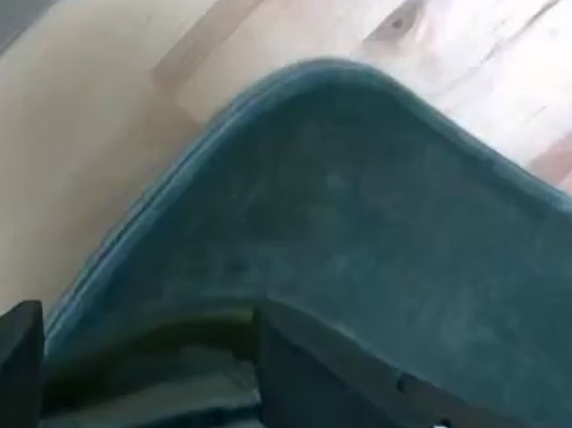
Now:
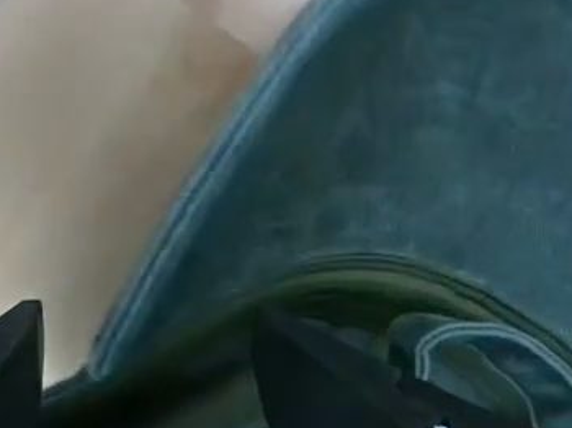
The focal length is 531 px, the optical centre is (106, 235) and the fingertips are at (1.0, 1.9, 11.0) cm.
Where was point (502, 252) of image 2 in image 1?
[368, 313]
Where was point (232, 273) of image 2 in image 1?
[154, 294]
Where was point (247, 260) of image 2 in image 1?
[167, 286]
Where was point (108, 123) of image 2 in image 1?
[78, 166]
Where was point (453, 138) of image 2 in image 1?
[337, 218]
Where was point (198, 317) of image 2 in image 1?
[123, 324]
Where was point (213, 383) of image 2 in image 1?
[140, 383]
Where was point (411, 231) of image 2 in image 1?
[299, 285]
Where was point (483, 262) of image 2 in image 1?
[352, 319]
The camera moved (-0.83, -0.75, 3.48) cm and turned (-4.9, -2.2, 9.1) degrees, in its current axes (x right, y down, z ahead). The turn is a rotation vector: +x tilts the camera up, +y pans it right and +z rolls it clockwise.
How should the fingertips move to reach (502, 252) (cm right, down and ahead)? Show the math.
Same point in image 1: (368, 313)
Lens distortion: small
Without the rotation = (368, 313) rotated by (4.9, 2.2, -9.1) degrees = (398, 224)
Parallax in x = 398 - 502 = -104 px
Pixels from centre = 398 - 106 = 292 px
Depth = (focal length · move right - pixels from centre · move ahead) / parallax = (531 · (-0.83) - 292 · 3.48) / (-104) = (-440.73 - 1016.16) / (-104) = -1456.89 / (-104) = 14.0 cm
Right of the camera ≈ 10.6 cm
Down from the camera ≈ 0.5 cm
From the fingertips = (right, down, depth) - fingertips = (10.6, 0.5, 14.0) - (1.0, 1.9, 11.0) = (9.6, -1.4, 3.0) cm
Between the fingers? no
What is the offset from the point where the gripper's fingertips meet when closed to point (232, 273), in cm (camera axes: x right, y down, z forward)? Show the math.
Same point in image 1: (154, 294)
Lens distortion: small
Without the rotation = (154, 294) rotated by (4.9, 2.2, -9.1) degrees = (179, 239)
Parallax in x = 179 - 232 = -53 px
Pixels from centre = 179 - 106 = 73 px
Depth = (focal length · move right - pixels from centre · move ahead) / parallax = (531 · (-0.83) - 73 · 3.48) / (-53) = (-440.73 - 254.04) / (-53) = -694.77 / (-53) = 13.1 cm
Right of the camera = (x - centre x) · depth / focal length = (232 - 106) · 13.1 / 531 = 3.1 cm
Down from the camera = (y - centre y) · depth / focal length = (273 - 235) · 13.1 / 531 = 0.9 cm
From the fingertips = (right, down, depth) - fingertips = (3.1, 0.9, 13.1) - (1.0, 1.9, 11.0) = (2.1, -1.0, 2.1) cm
Between the fingers? no
